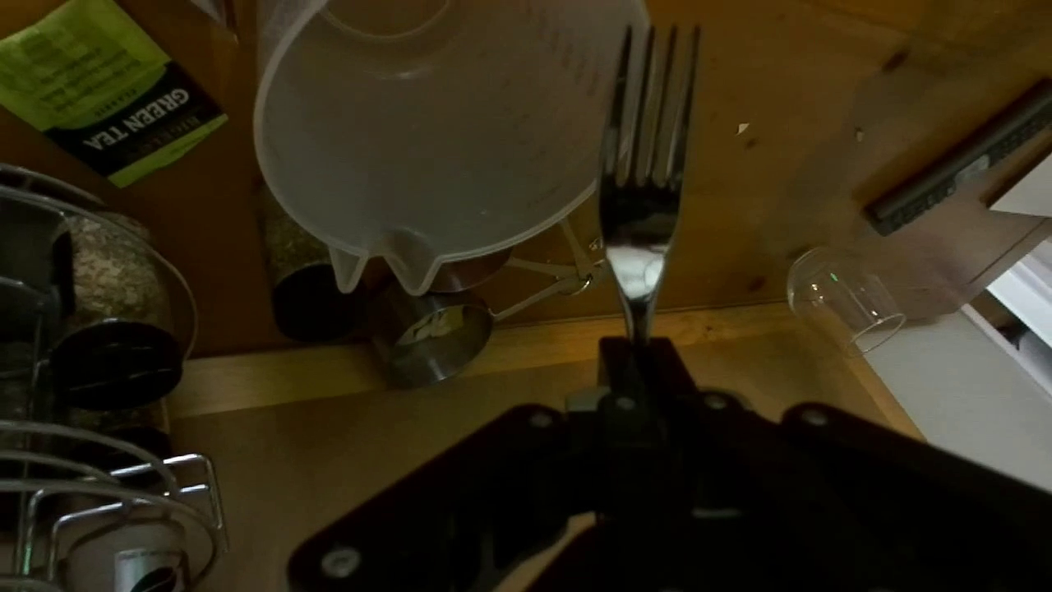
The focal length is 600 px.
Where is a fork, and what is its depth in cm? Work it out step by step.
Location: (637, 200)
Edges: (600, 177), (681, 187)
Size in the image = √((681 - 600)² + (187 - 177)²) = 82 px
True size ≈ 2.0 cm
Distance from the camera = focal length · true size / size in the image = 600 · 2.0 / 82 = 14.6 cm
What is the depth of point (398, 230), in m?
0.254
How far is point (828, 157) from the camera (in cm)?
52.9
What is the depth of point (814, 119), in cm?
48.0
